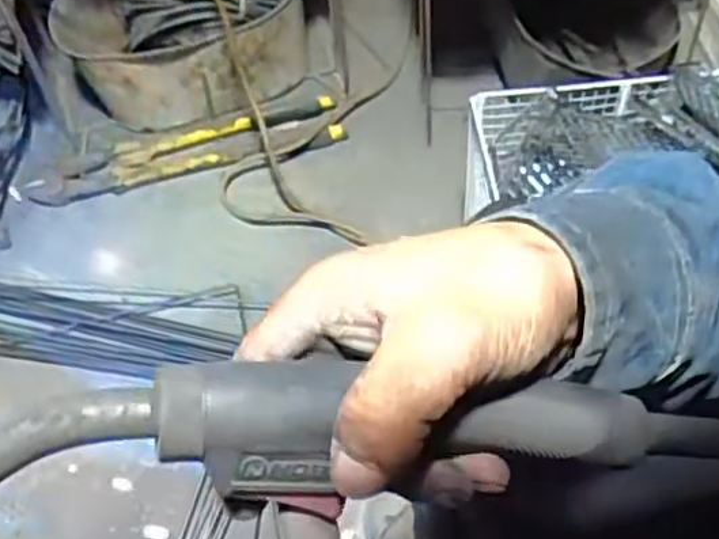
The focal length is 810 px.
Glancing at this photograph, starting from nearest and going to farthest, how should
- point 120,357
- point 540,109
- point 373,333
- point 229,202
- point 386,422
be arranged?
point 386,422 < point 373,333 < point 540,109 < point 120,357 < point 229,202

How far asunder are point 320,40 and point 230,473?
43.33 inches

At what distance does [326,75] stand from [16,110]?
42.6 cm

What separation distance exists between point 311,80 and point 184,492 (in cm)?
63.4

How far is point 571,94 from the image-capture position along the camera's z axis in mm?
834

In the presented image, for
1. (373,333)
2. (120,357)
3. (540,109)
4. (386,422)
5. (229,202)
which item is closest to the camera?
(386,422)

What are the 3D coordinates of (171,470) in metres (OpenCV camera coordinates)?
(-0.202, 0.219, 0.877)

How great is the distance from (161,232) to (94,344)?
6.59 inches

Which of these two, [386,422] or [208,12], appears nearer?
[386,422]

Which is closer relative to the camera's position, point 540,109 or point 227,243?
point 540,109

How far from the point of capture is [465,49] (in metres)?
1.240

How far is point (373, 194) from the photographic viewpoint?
1.160 metres

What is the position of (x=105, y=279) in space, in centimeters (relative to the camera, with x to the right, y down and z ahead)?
(-31.5, 1.4, 103.8)

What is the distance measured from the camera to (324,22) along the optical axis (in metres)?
1.268

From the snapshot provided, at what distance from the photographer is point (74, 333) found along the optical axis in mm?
995

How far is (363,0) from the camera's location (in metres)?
1.340

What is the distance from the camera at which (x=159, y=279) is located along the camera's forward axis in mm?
1042

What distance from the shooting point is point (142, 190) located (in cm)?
112.2

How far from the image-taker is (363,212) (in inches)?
45.57

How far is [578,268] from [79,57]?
3.094ft

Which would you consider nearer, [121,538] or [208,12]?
[121,538]

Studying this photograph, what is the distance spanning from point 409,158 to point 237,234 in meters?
0.274

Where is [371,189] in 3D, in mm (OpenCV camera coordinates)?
(20, -111, 1159)
